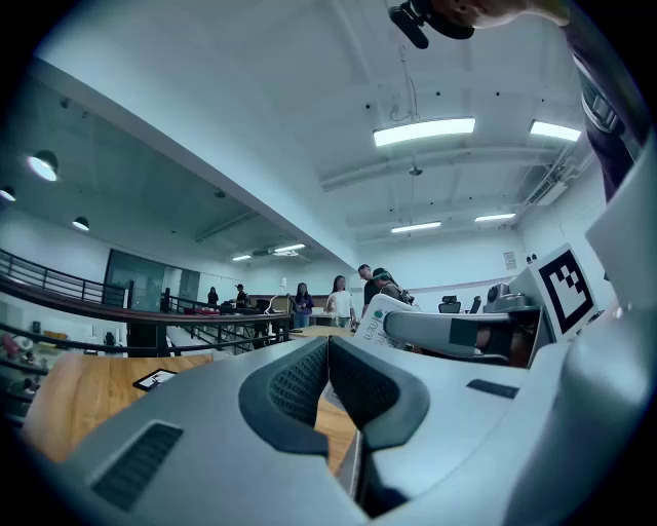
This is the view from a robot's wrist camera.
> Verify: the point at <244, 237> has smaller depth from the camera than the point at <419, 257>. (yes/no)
no
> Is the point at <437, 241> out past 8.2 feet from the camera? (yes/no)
yes
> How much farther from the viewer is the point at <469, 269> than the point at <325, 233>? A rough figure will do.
3 feet
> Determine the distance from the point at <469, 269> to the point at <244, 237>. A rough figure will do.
27 feet
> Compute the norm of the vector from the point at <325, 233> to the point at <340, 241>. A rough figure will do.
3 feet
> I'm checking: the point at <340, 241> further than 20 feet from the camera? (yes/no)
no
